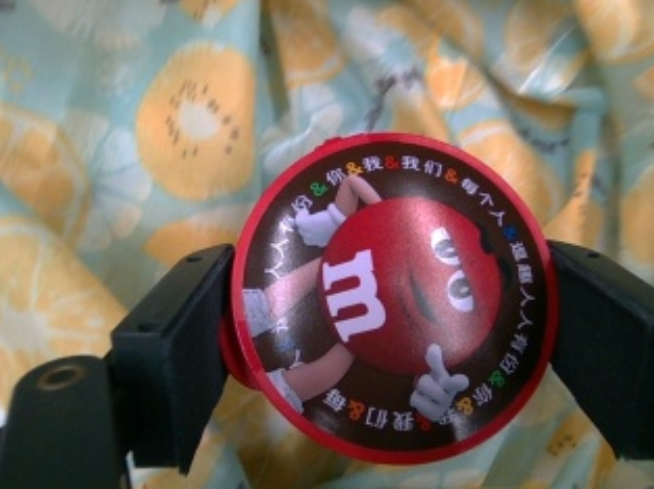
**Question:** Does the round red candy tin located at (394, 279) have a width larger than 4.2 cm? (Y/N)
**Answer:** Y

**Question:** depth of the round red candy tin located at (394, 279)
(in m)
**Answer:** 0.087

